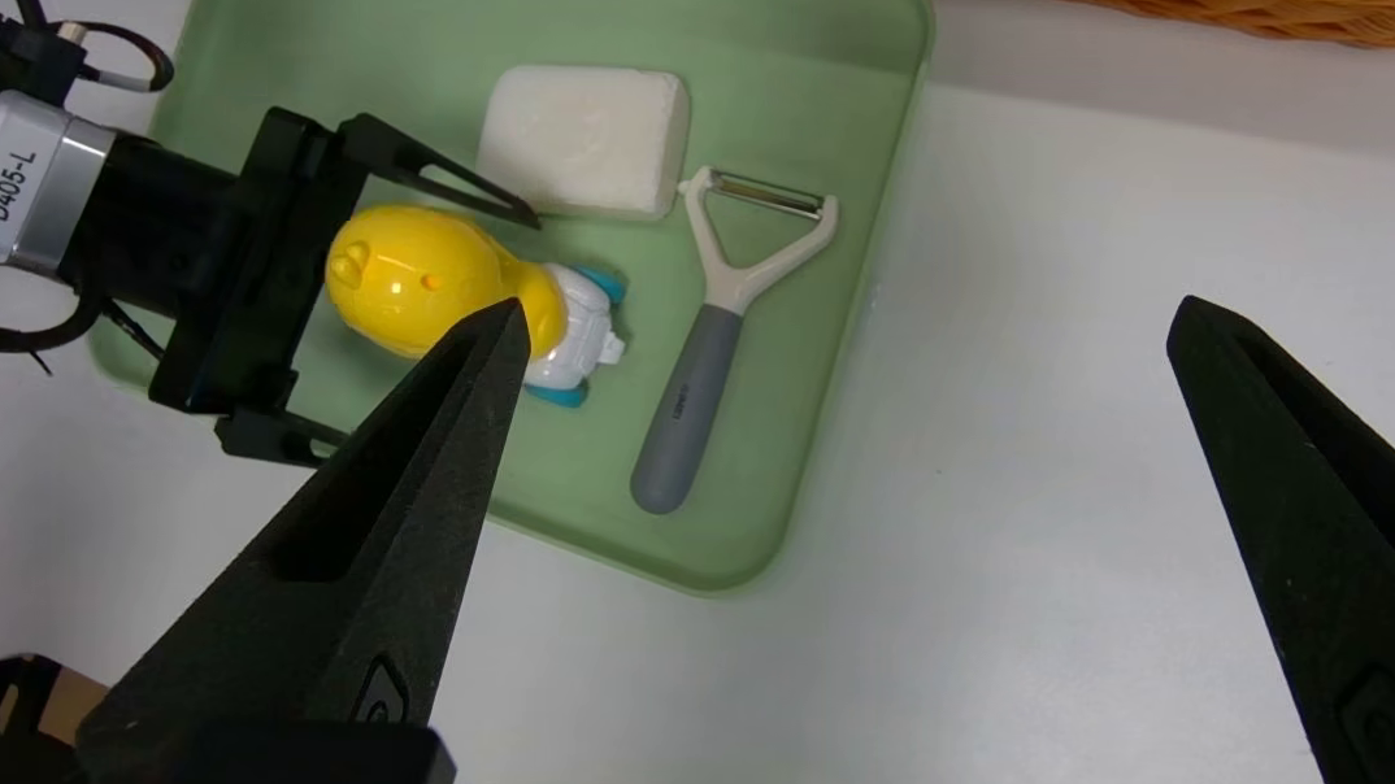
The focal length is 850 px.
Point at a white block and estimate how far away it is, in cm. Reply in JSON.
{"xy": [585, 123], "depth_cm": 34.9}
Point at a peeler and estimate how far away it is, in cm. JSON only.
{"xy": [677, 438], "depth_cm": 32.7}
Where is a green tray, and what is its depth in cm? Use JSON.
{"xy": [377, 0], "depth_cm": 41.8}
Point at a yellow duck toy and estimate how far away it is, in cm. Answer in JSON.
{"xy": [422, 269], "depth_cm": 26.0}
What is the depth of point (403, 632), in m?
0.079
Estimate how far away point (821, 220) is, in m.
0.340
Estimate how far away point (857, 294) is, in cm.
33.4
